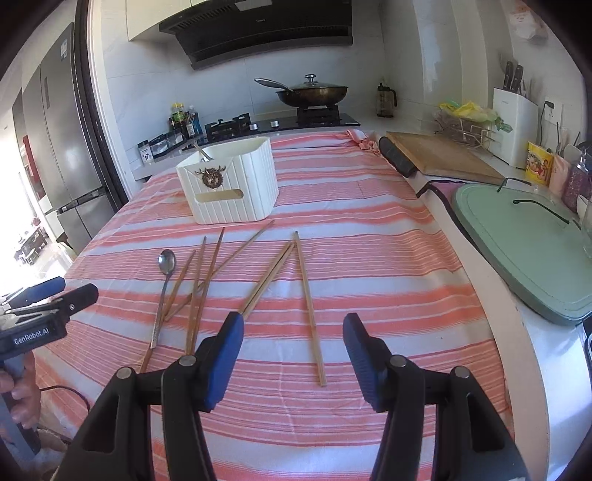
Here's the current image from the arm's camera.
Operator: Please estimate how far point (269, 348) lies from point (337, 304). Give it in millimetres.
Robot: 88
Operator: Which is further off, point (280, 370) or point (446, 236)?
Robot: point (446, 236)
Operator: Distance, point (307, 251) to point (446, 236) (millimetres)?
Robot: 214
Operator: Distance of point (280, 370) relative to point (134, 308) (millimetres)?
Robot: 239
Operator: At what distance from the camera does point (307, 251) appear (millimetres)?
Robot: 320
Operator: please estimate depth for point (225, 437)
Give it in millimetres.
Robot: 145
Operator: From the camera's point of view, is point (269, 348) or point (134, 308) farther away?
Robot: point (134, 308)
